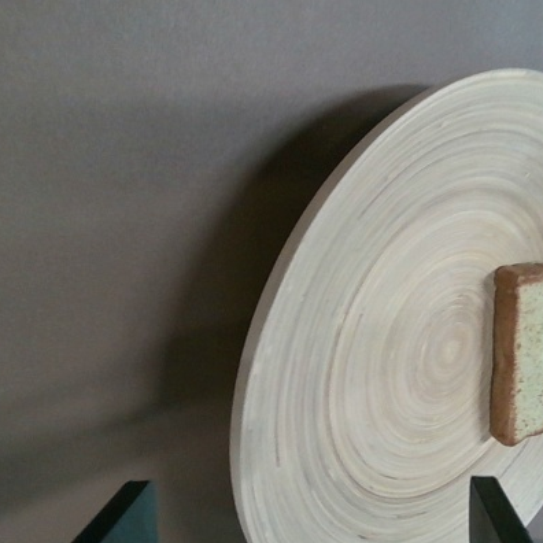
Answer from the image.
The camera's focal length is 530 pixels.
- Up-down offset from the TCP line to the plate at pixel (x=385, y=366), per the wrist camera? Answer "N/A" if you can't see it.
- up by 0.5 inches
